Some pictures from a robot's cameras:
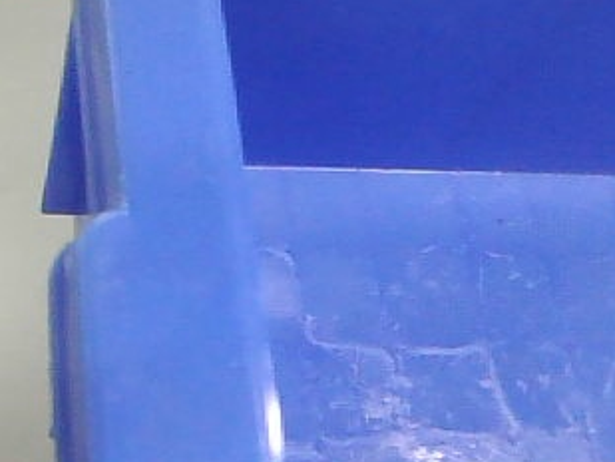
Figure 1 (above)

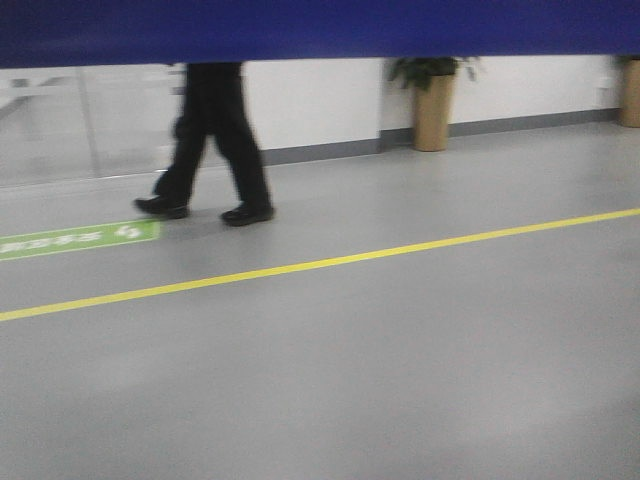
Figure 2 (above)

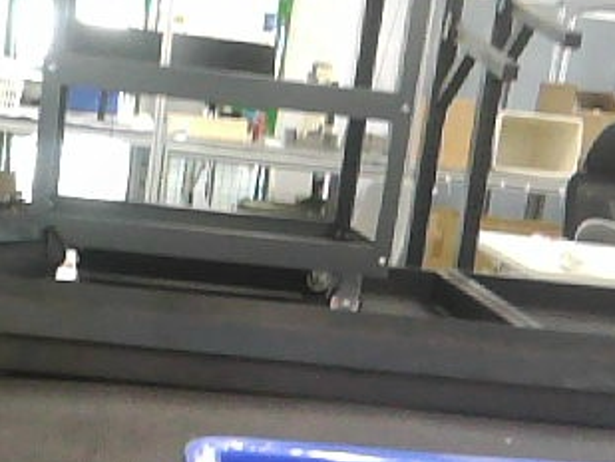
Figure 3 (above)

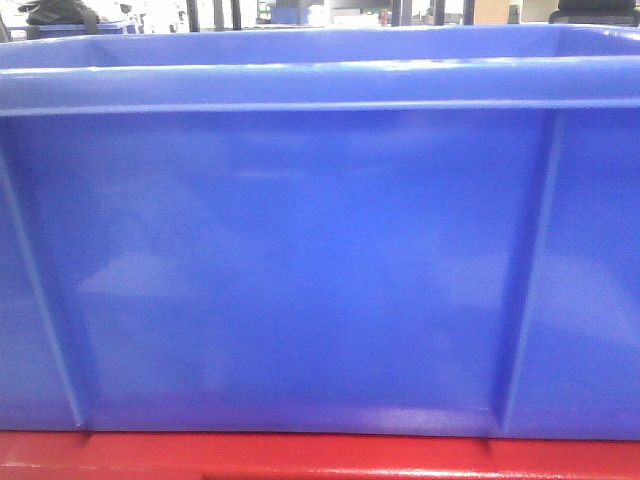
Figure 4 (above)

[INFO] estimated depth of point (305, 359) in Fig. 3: 104.7 cm
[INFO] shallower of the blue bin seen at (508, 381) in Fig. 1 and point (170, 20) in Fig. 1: Point (170, 20) in Fig. 1
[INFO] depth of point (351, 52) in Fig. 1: 28.5 cm
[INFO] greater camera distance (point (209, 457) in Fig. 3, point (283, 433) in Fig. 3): Point (283, 433) in Fig. 3
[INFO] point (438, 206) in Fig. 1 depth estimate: 35.1 cm
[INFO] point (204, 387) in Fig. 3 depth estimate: 103.0 cm
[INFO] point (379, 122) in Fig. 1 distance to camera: 31.9 cm
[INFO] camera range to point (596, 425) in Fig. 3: 110.5 cm
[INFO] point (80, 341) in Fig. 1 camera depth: 10.1 cm
